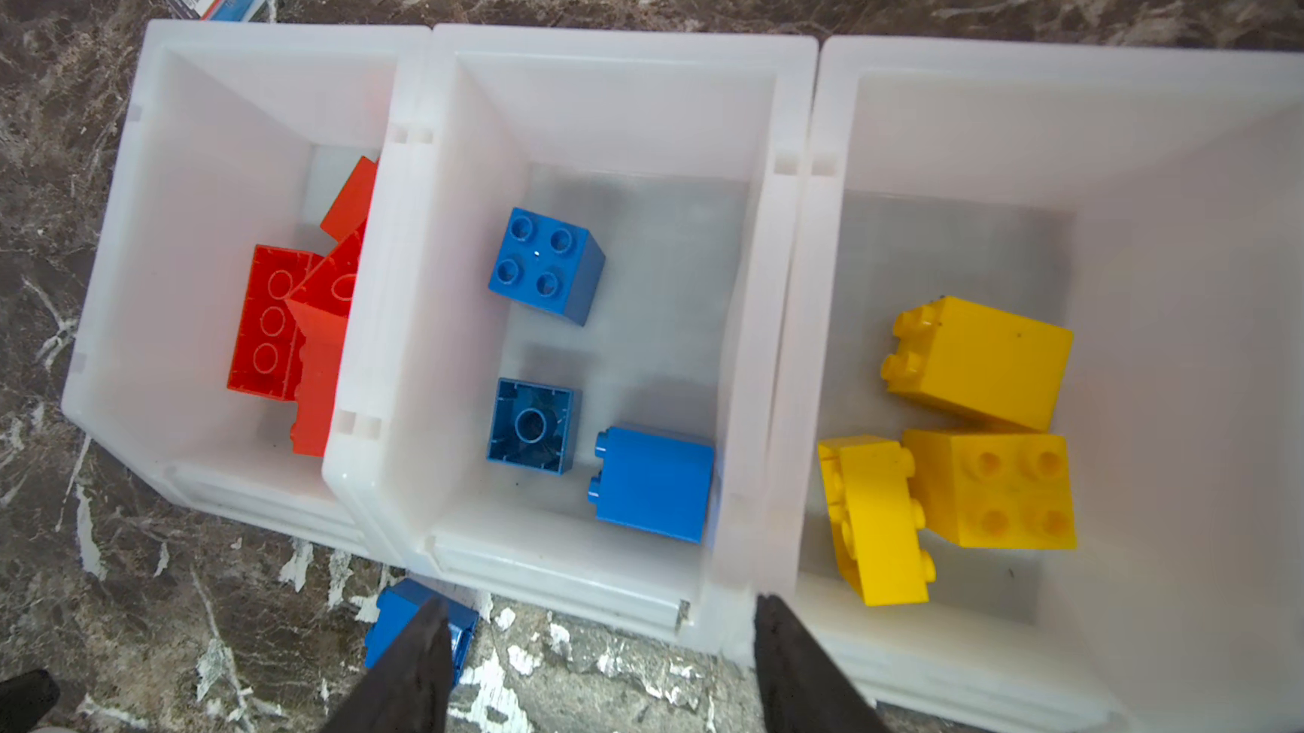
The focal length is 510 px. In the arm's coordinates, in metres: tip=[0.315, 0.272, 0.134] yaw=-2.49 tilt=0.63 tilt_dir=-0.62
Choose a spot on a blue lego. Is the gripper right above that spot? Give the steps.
Blue lego: at (550, 256)
Spot straight below the gripper: (647, 522)
Gap right in the image ≈ -0.034 m
Gap up in the image ≈ 0.091 m
Image right, in the arm's axes = (cos(yaw), sin(yaw)) = (cos(-2.49), sin(-2.49)) = (-0.795, -0.606)
Image up, in the arm's axes = (-sin(yaw), cos(yaw)) = (0.606, -0.795)
Move = gap right * image right + gap up * image up = -0.034 * (-0.795, -0.606) + 0.091 * (0.606, -0.795) = (0.082, -0.052) m
New position = tip + move = (0.315, 0.272) + (0.082, -0.052) = (0.397, 0.220) m
Distance to move = sqrt(0.082^2 + (-0.052)^2) = 0.097 m
Lined up (within 0.02 m)? 0.097 >= 0.02, so no
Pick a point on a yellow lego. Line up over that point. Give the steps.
Yellow lego: at (981, 360)
Spot straight below the gripper: (647, 522)
Gap right in the image ≈ 0.109 m
Gap up in the image ≈ 0.051 m
Image right, in the arm's axes = (cos(yaw), sin(yaw)) = (cos(-2.49), sin(-2.49)) = (-0.795, -0.606)
Image up, in the arm's axes = (-sin(yaw), cos(yaw)) = (0.606, -0.795)
Move = gap right * image right + gap up * image up = 0.109 * (-0.795, -0.606) + 0.051 * (0.606, -0.795) = (-0.056, -0.107) m
New position = tip + move = (0.315, 0.272) + (-0.056, -0.107) = (0.259, 0.165) m
Distance to move = sqrt((-0.056)^2 + (-0.107)^2) = 0.121 m
Lined up before moving (within 0.02 m)? 0.121 >= 0.02, so no
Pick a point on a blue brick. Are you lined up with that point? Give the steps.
Blue brick: at (535, 428)
Spot straight below the gripper: (647, 522)
Gap right in the image ≈ -0.047 m
Gap up in the image ≈ 0.031 m
Image right, in the arm's axes = (cos(yaw), sin(yaw)) = (cos(-2.49), sin(-2.49)) = (-0.795, -0.606)
Image up, in the arm's axes = (-sin(yaw), cos(yaw)) = (0.606, -0.795)
Move = gap right * image right + gap up * image up = -0.047 * (-0.795, -0.606) + 0.031 * (0.606, -0.795) = (0.056, 0.004) m
New position = tip + move = (0.315, 0.272) + (0.056, 0.004) = (0.371, 0.276) m
Distance to move = sqrt(0.056^2 + 0.004^2) = 0.056 m
Lined up (within 0.02 m)? 0.056 >= 0.02, so no
